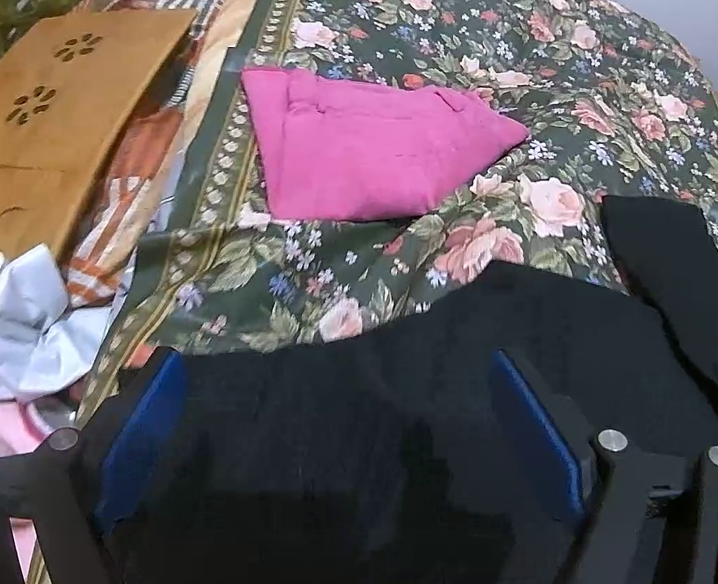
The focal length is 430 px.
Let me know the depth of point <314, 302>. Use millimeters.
317 millimeters
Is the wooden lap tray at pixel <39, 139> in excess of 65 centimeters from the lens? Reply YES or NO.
NO
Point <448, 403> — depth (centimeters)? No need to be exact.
21 centimeters
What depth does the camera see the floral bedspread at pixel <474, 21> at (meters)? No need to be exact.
0.48 meters
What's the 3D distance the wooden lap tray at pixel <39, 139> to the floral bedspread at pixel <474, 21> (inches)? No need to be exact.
23 inches
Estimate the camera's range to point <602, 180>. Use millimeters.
306 millimeters
